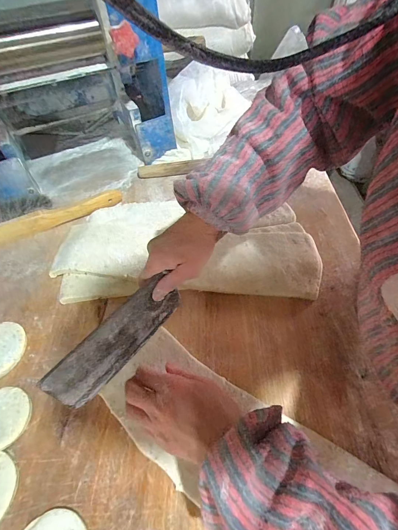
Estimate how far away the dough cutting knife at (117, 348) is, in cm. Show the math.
Edges: (57, 400), (176, 290)
Physical size across the view ≈ 18.7 cm
Apparent size = √((176 - 57)² + (400 - 290)²) = 162 px
Focal length ≈ 290 px
Distance from the camera = focal length × physical size / apparent size = 290 × 18.7 / 162 = 33.5 cm
